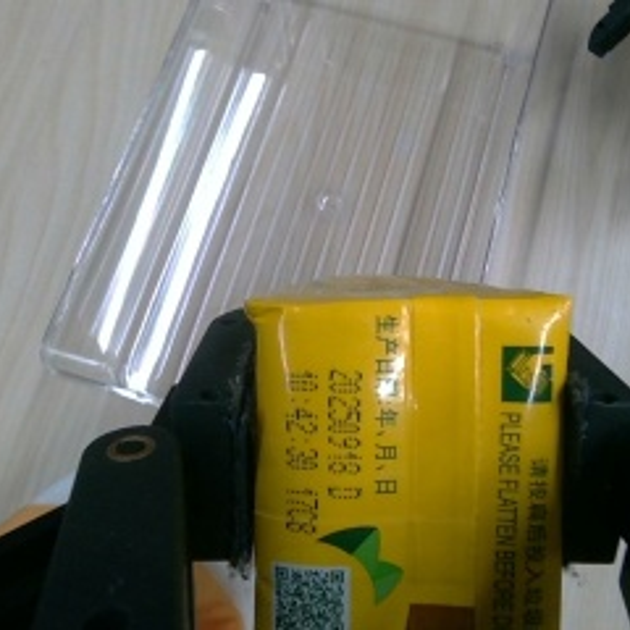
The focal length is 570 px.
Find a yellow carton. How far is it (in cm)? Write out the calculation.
Position in the image: (413, 366)
Edges: (261, 454), (557, 454)
Size in pixels = 557 - 261 = 296 px
Physical size ≈ 3.9 cm
Depth = focal length * physical size / size in pixels = 570 * 3.9 / 296 = 7.5 cm
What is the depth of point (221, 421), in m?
0.073
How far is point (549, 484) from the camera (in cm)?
7.5
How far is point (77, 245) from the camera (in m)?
0.306
